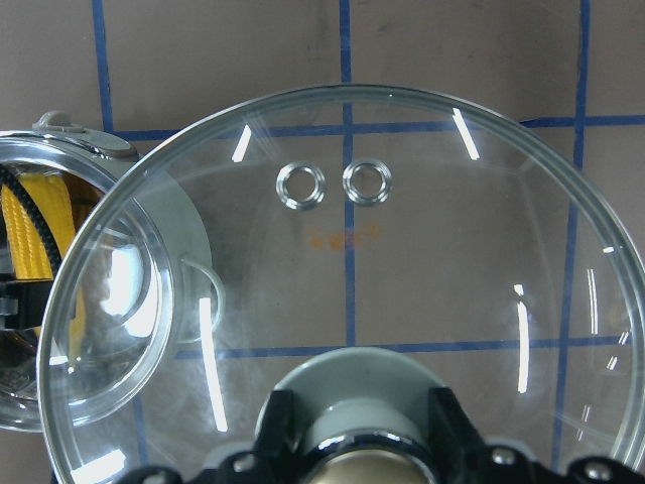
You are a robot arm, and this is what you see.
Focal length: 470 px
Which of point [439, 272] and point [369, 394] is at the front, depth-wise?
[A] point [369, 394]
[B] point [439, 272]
A
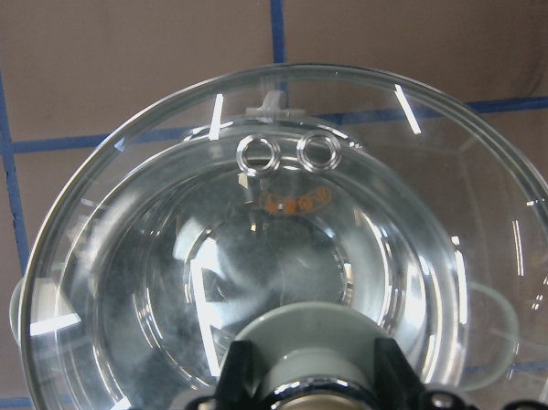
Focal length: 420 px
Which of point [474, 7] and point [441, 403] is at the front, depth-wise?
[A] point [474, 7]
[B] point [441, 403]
B
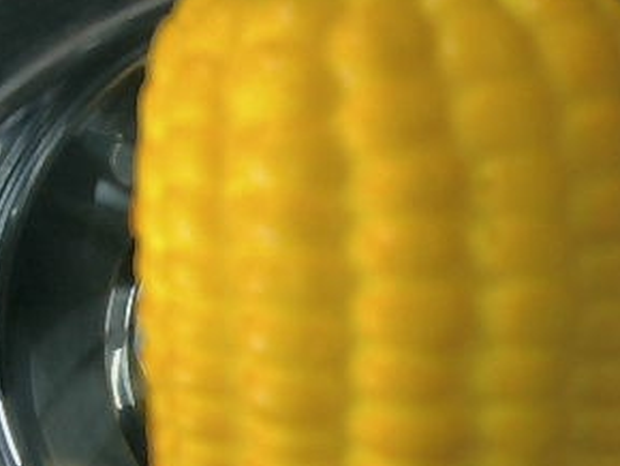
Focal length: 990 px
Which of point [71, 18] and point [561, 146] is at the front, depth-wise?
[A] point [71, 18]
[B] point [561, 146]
B
